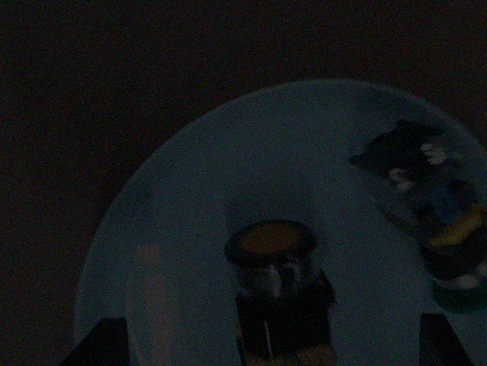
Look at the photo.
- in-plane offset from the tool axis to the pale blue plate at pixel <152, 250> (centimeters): left by 5.1 / up by 1.7
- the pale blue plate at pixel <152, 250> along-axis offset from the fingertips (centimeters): 2.9
